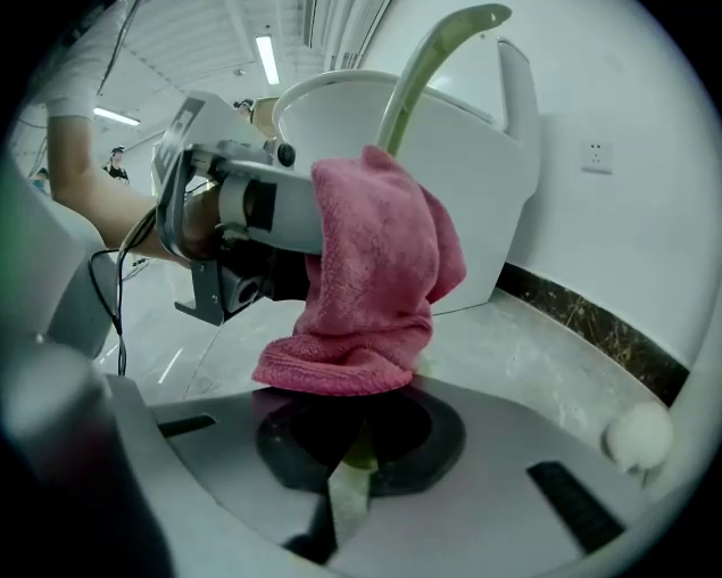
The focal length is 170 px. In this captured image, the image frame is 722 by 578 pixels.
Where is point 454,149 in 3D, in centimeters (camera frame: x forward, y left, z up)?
(20.4, -14.7, 22.0)

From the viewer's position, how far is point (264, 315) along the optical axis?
1.153 ft

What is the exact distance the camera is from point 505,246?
0.333m

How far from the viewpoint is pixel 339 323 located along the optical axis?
0.078 metres

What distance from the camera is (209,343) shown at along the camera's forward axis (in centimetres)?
25.9

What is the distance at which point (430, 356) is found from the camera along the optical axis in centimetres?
27.1

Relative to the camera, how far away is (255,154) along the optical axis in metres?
0.099

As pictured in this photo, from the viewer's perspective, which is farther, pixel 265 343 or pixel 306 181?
pixel 265 343

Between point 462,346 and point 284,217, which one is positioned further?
point 462,346

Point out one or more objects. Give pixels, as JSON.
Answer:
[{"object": "cloth", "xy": [376, 272]}]

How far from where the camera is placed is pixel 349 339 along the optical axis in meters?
0.081

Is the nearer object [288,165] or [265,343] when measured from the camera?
[288,165]

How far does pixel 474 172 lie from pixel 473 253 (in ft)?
0.533

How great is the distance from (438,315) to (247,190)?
409 mm

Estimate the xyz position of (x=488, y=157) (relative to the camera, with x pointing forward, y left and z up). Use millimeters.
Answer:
(216, -229, 235)

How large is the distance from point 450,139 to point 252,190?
0.292 m

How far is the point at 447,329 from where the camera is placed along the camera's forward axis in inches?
13.23

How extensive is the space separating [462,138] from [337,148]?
0.659 ft
